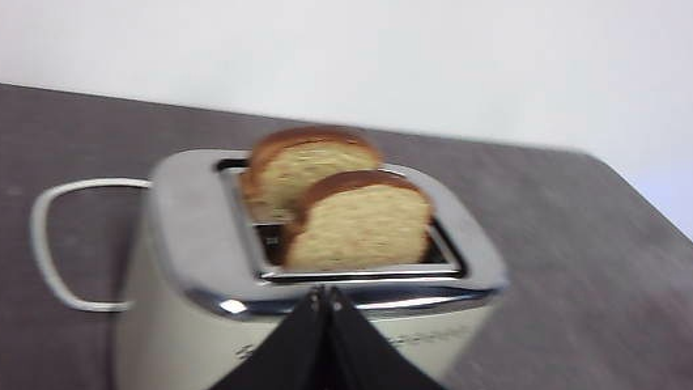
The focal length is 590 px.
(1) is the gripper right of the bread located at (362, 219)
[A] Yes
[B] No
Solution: [B]
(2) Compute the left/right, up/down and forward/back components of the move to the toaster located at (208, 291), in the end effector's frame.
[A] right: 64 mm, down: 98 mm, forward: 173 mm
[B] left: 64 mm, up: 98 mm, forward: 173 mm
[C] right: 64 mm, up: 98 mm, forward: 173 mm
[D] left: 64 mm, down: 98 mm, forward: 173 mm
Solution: [D]
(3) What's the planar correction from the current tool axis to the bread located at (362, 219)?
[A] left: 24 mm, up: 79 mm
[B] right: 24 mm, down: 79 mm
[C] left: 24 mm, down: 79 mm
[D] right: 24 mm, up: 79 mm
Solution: [B]
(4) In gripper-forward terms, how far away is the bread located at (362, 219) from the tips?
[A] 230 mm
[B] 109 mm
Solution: [A]
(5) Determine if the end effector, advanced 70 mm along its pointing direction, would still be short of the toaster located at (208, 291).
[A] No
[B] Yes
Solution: [B]
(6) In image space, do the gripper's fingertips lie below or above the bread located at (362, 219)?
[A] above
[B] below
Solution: [B]
